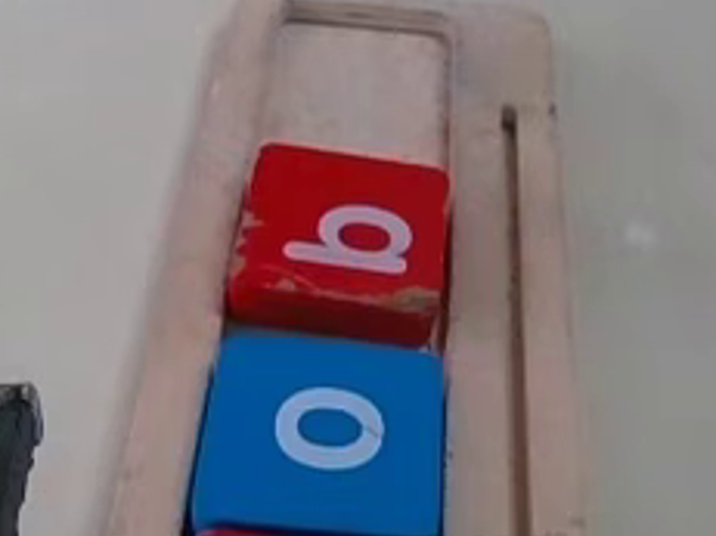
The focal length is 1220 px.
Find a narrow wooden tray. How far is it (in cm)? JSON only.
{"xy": [444, 88], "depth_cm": 22.4}
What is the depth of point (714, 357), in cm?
19.0
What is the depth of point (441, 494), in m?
0.159
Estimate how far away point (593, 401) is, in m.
0.182
